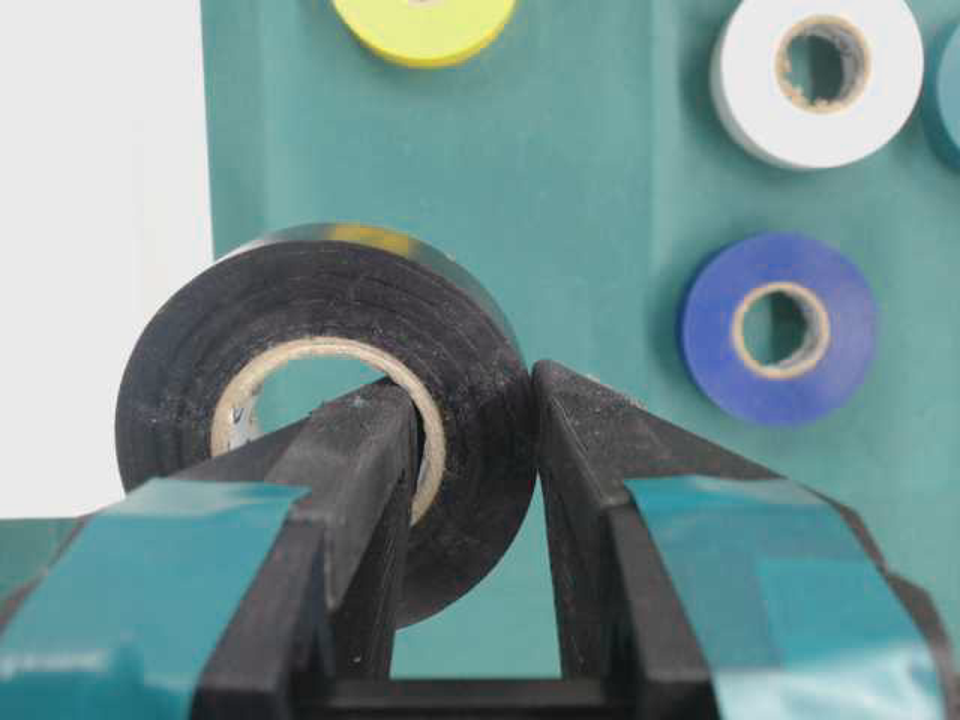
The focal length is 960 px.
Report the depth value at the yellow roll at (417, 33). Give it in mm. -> Around 359 millimeters.
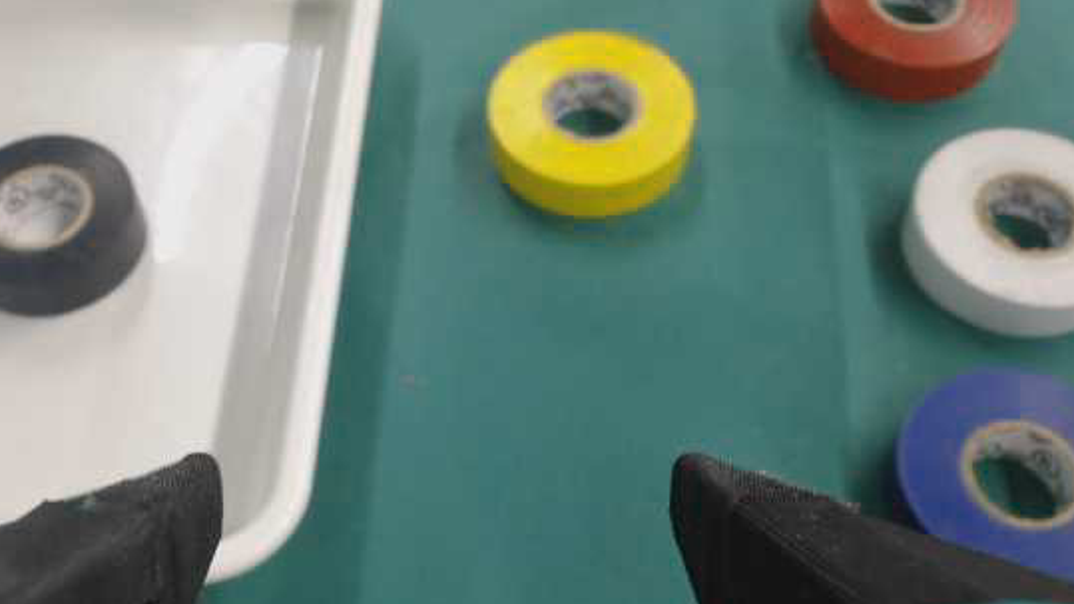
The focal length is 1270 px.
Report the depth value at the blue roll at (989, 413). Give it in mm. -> Around 394 millimeters.
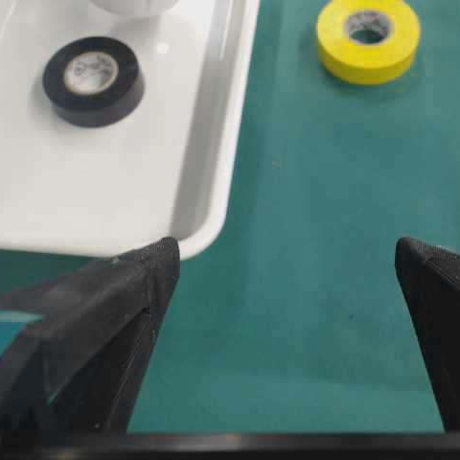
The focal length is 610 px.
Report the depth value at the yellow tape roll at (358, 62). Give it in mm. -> Around 429 millimeters.
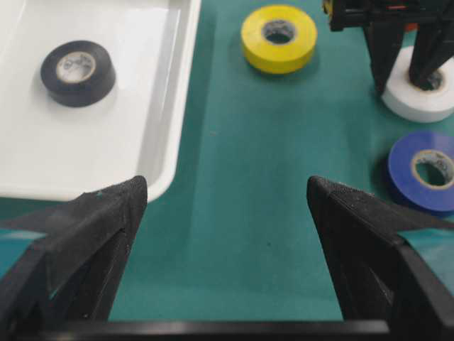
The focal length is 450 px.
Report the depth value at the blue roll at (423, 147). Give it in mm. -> Around 385 millimeters.
